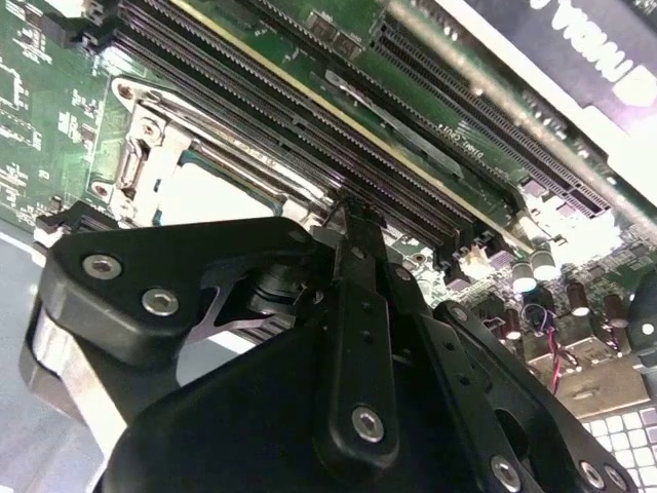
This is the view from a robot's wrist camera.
distance from the surface at (325, 377) to the cpu at (215, 190) is roughly ten centimetres
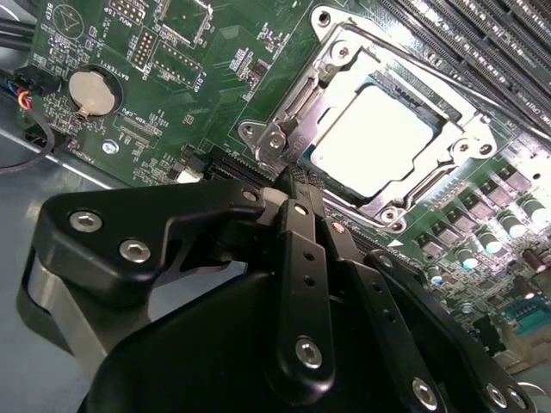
distance from the cpu cover at (349, 64) to the surface at (365, 389) is roughly eleven centimetres
